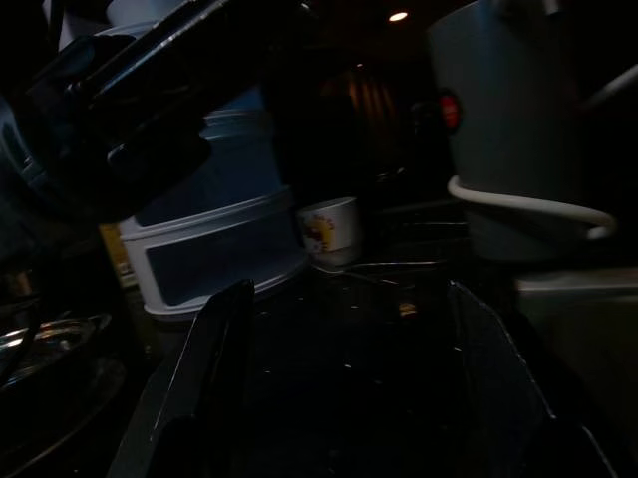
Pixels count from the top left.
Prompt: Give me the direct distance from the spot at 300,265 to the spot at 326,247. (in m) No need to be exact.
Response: Approximately 0.04 m

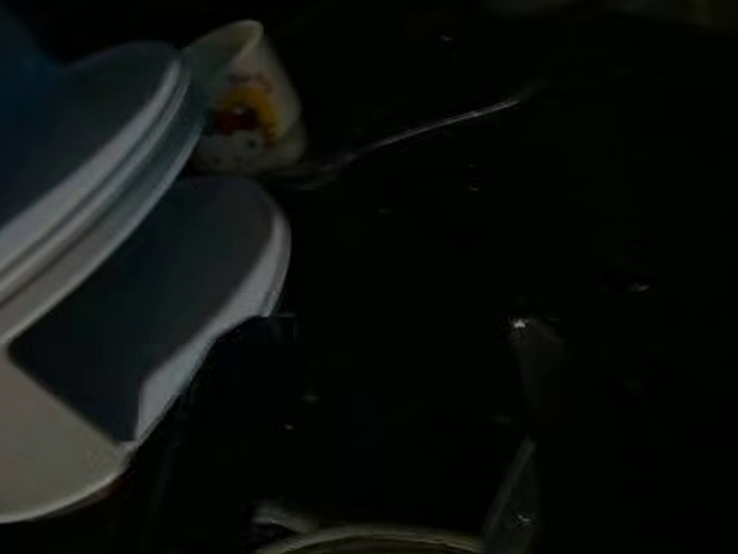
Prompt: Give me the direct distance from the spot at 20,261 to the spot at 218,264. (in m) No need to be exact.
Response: Approximately 0.13 m

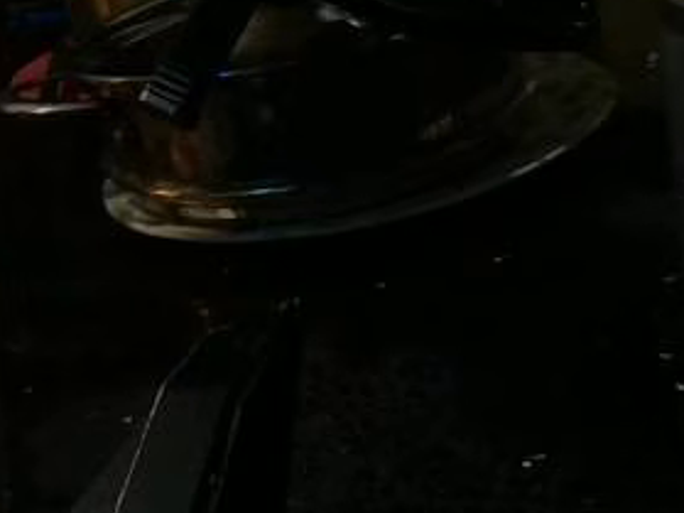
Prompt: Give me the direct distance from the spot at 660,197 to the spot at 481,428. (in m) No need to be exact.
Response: Approximately 0.12 m

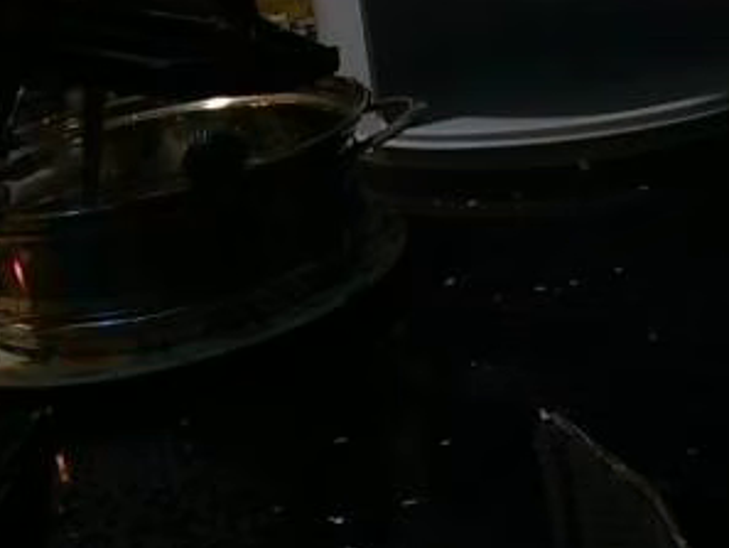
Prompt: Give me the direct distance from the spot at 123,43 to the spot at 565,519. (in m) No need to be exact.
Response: Approximately 0.23 m

